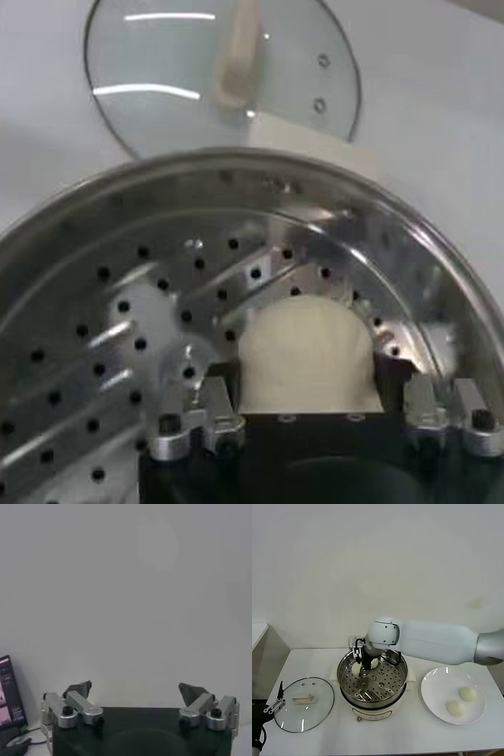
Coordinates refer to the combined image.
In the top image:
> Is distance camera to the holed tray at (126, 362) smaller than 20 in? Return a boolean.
true
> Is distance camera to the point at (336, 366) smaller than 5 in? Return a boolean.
false
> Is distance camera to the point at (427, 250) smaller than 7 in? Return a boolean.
false
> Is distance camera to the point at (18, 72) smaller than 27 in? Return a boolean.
true
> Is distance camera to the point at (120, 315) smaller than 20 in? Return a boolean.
true
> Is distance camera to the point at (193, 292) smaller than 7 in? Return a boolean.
false
